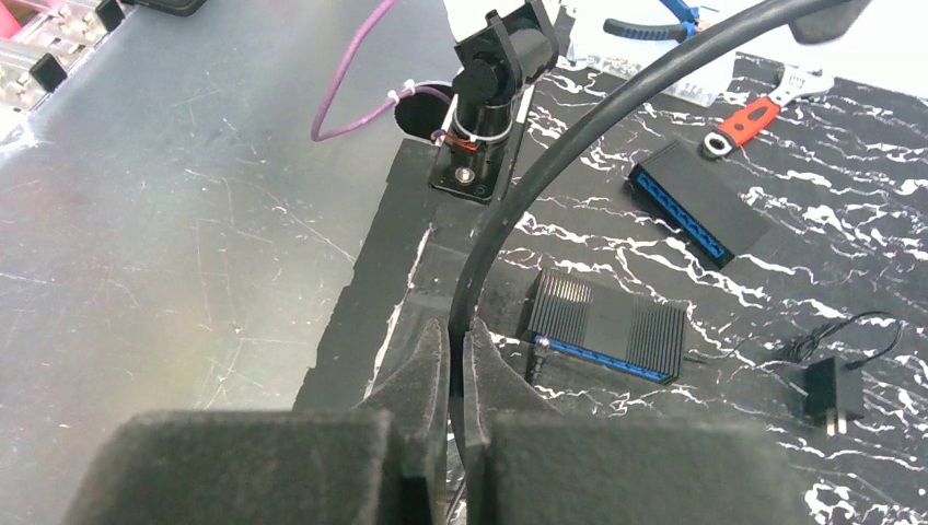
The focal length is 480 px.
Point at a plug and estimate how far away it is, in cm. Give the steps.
Pixel: (833, 377)
Edges: (832, 358), (835, 432)
Size in the image = √((835 − 832)² + (432 − 358)²) = 74 px
Physical size ≈ 6.4 cm
Distance from the camera = focal length × physical size ÷ size in the image = 480 × 6.4 ÷ 74 = 41.5 cm
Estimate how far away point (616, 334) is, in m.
0.419
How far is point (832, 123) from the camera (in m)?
0.612
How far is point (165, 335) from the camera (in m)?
0.404
